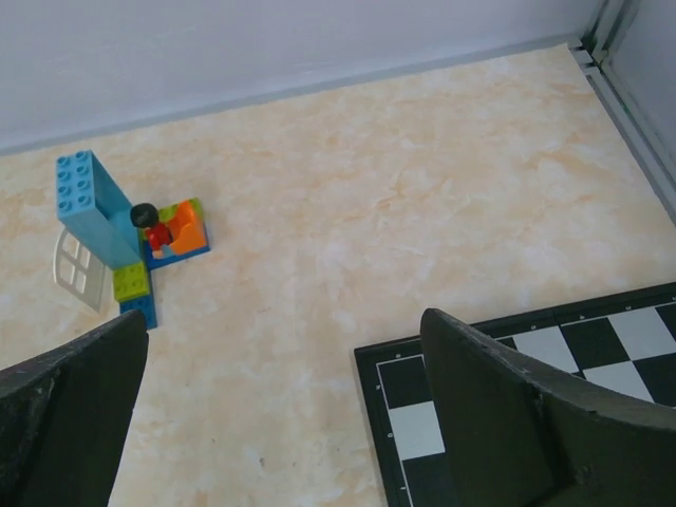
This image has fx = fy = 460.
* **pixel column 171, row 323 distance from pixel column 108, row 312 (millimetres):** 71
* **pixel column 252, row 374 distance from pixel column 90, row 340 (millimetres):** 297
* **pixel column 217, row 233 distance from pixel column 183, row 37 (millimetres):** 226
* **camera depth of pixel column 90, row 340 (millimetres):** 104
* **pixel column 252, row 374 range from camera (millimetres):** 388
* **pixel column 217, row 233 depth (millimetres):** 463
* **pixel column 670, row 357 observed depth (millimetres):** 350
